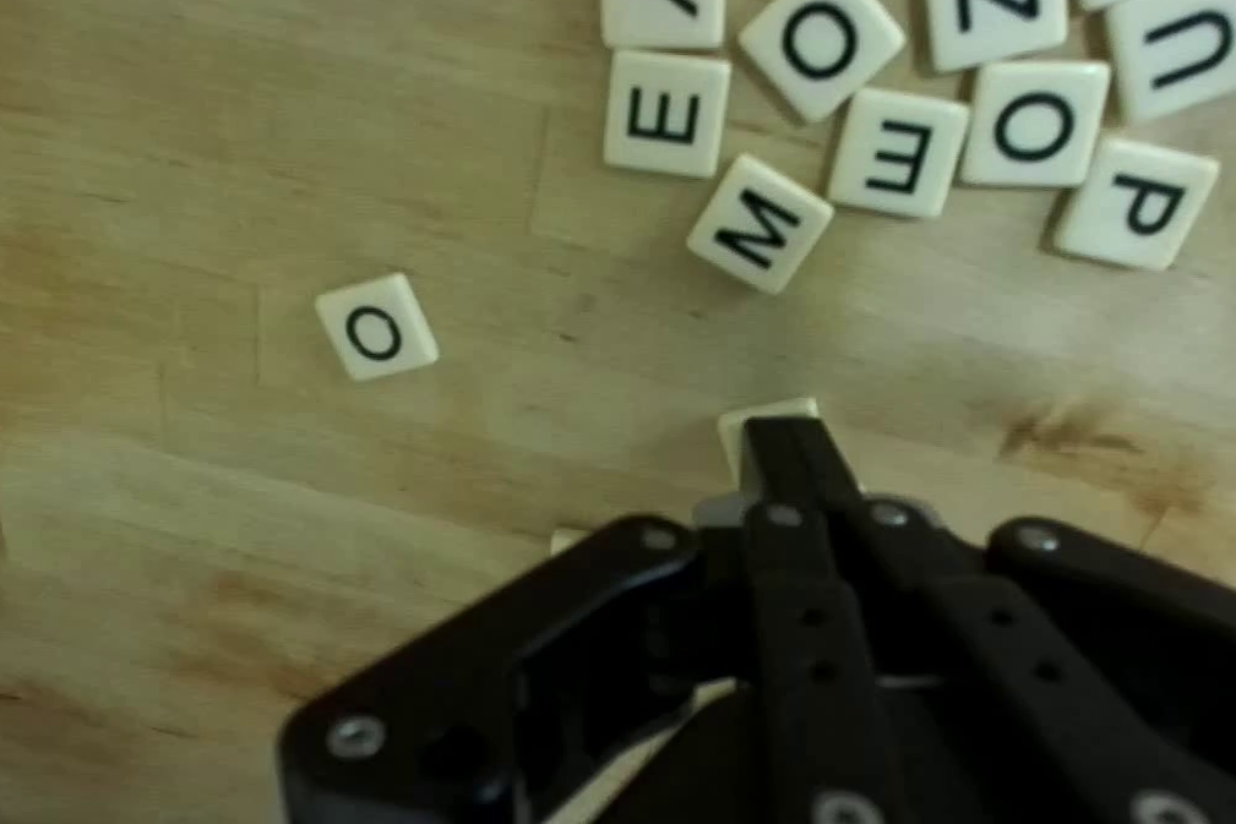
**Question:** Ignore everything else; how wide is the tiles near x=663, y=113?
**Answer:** 1.9 cm

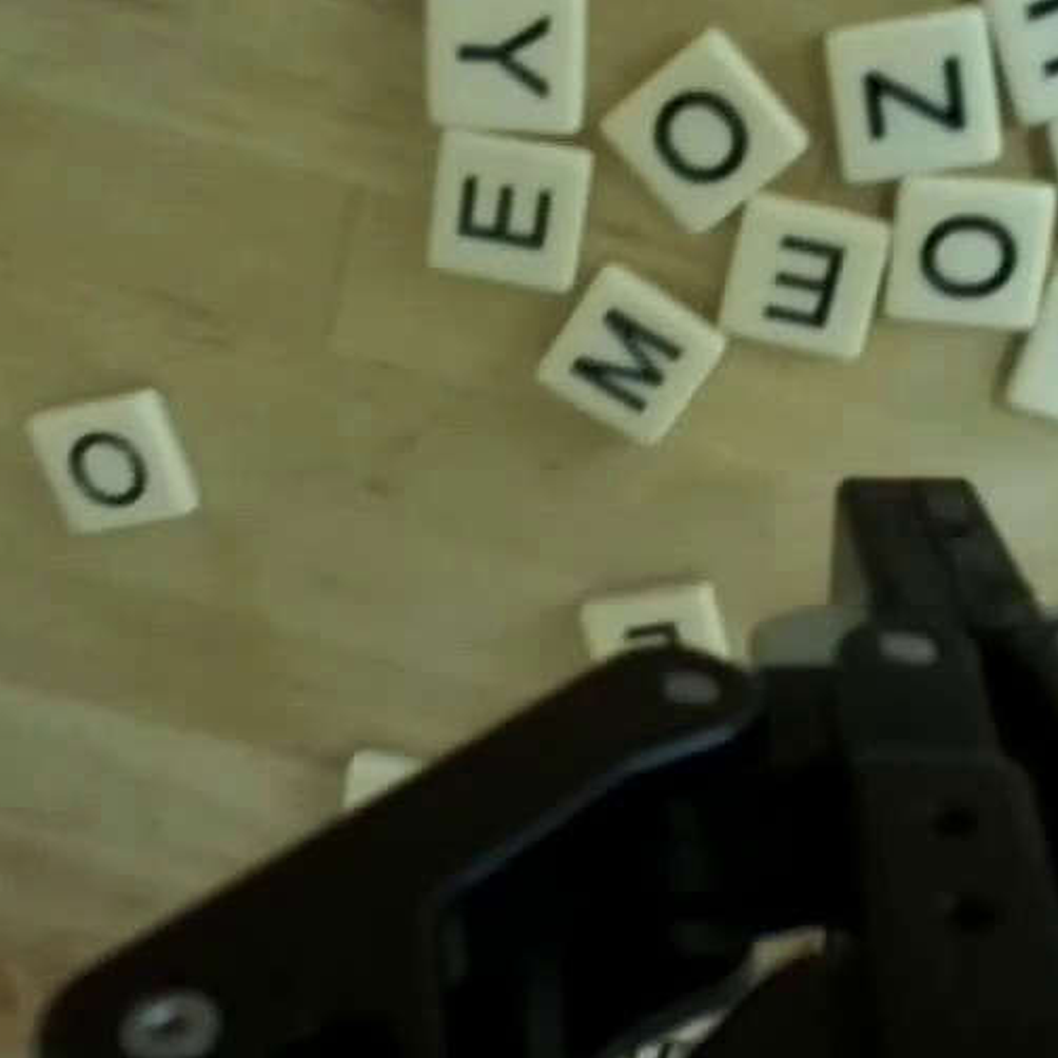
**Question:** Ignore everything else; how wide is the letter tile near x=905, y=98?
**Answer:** 1.9 cm

